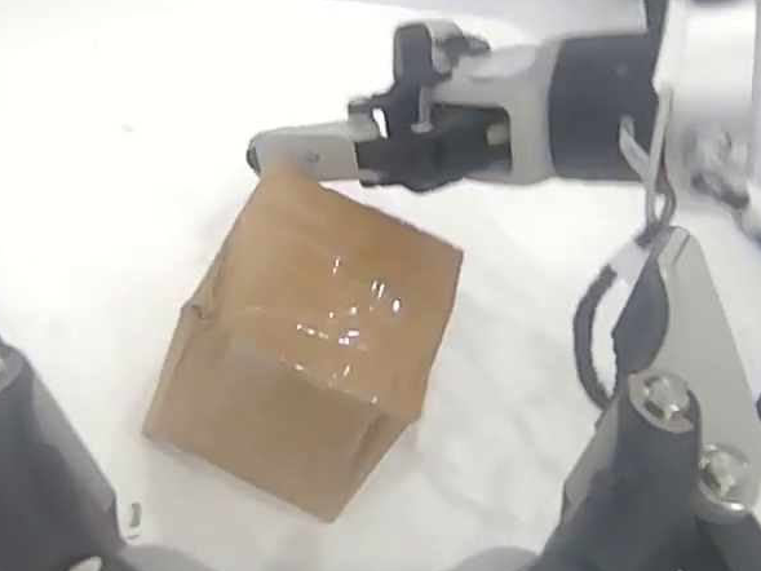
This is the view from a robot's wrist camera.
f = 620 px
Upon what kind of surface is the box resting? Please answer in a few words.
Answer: On a white surface.
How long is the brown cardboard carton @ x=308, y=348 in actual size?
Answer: 10.7 centimeters
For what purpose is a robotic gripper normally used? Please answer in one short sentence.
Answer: It is normally used to grasp and move objects.
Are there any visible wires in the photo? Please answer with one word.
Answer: Yes
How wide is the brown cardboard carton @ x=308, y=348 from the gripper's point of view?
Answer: 7.4 centimeters
